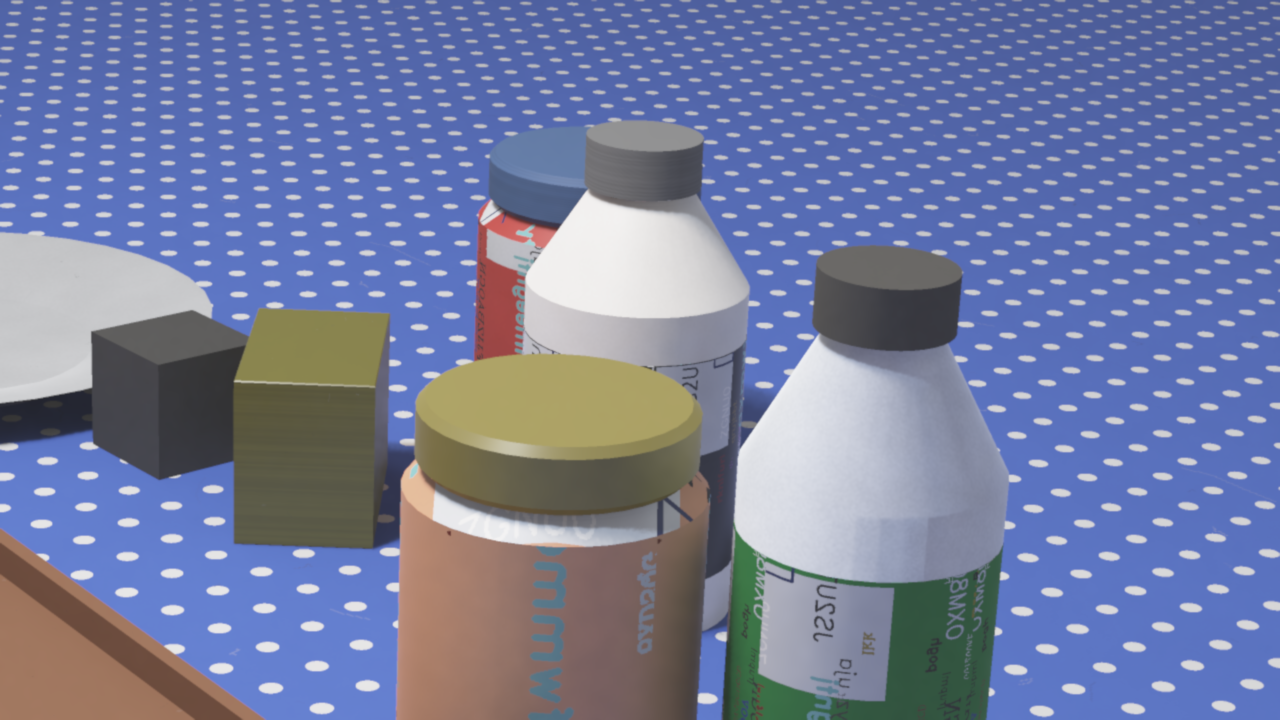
Q1. How far is it from the bottle at (869,512) over to the jar at (552,544) in cm?
A1. 6.5

Q2. What depth does the camera see the block at (311,428) at in cm?
A2. 79.4

Q3. What is the depth value of the jar at (552,544) in cm?
A3. 59.2

Q4. camera to the bottle at (869,512) distance pls
In cm, please.
A4. 58.4

Q5. Give the depth of the cube at (166,392) relative to the camera. In cm, please.
A5. 84.0

Q6. Quick one: pixel (334,329) nearer the lens than pixel (917,652)? Yes or no?
A6. No

Q7. Estimate how far from the lens pixel (1088,458) is. In cm, please.
A7. 90.0

